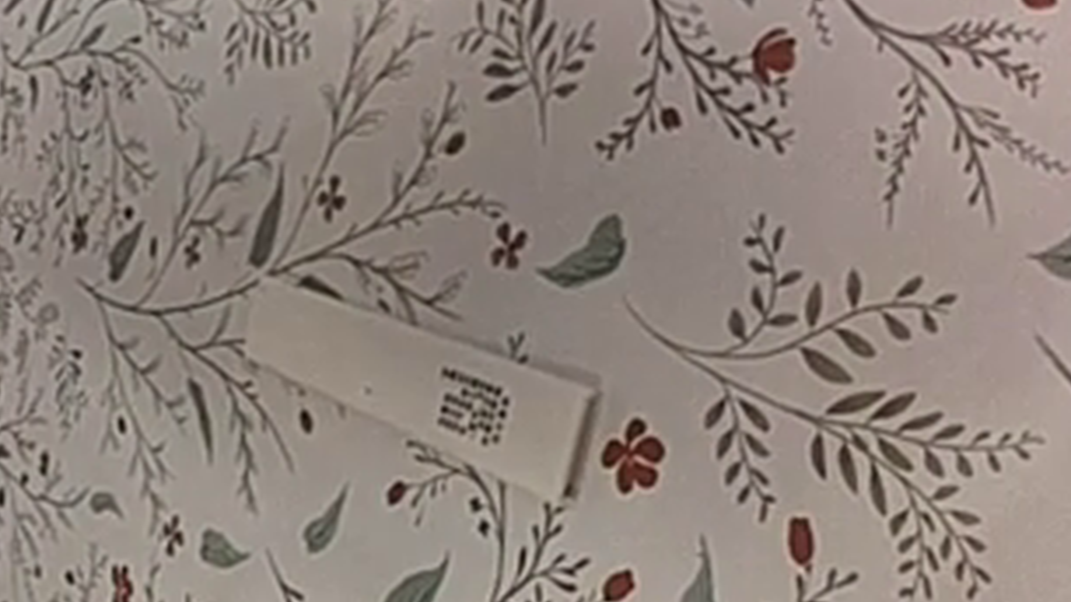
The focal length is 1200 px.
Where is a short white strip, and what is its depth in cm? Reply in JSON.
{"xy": [411, 393], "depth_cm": 32.4}
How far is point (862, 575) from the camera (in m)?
0.211
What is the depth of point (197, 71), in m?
0.457
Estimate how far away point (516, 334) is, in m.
0.298
